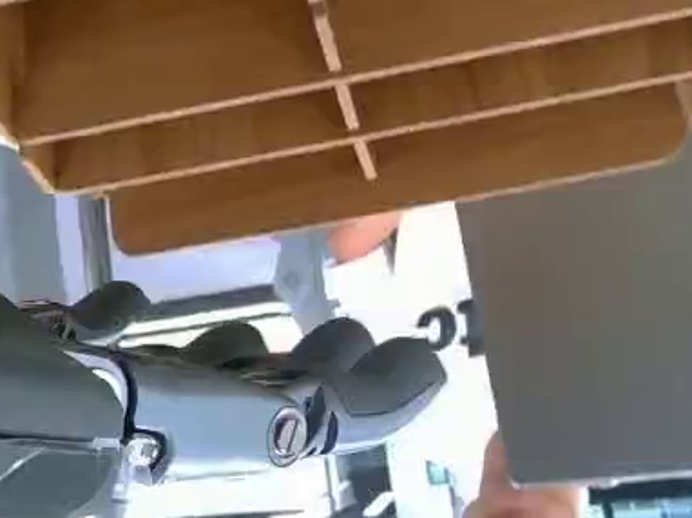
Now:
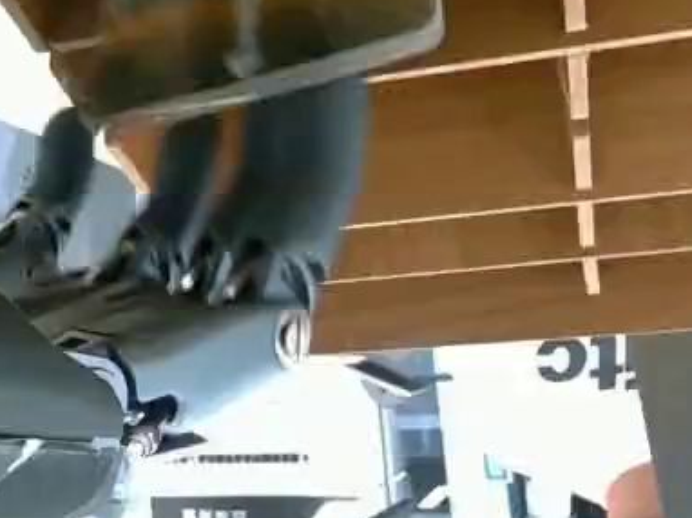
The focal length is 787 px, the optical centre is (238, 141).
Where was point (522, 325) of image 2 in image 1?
[318, 210]
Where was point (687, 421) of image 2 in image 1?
[500, 322]
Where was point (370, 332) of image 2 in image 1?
[191, 231]
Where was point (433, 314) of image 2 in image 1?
[244, 209]
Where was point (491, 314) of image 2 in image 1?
[292, 205]
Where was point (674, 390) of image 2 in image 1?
[490, 297]
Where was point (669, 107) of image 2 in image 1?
[402, 0]
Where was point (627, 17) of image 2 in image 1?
out of view
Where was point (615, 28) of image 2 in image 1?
out of view
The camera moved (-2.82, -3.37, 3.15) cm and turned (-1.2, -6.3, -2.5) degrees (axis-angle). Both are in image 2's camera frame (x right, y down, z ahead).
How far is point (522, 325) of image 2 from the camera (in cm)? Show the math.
Match in image 1: (318, 210)
Lens distortion: small
With the camera's turn undone = (318, 210) rotated by (1.2, 6.3, 2.5) degrees = (404, 200)
Shift in y = 200 − 325 = -125 px
Pixels from centre = 200 − 141 = 59 px
Depth = (focal length × move down − pixels from centre × move ahead) / shift = (787 × (-3.37) − 59 × 3.15) / (-125) = (-2652.19 − 185.85) / (-125) = -2838.04 / (-125) = 22.7 cm
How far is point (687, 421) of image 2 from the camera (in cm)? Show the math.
Match in image 1: (500, 322)
Lens distortion: small
With the camera's turn undone = (500, 322) rotated by (1.2, 6.3, 2.5) degrees = (590, 326)
Shift in x = 590 − 687 = -97 px
Pixels from centre = 590 − 238 = 352 px
Depth = (focal length × move right − pixels from centre × move ahead) / shift = (787 × (-2.82) − 352 × 3.15) / (-97) = (-2219.34 − 1108.8) / (-97) = -3328.14 / (-97) = 34.3 cm
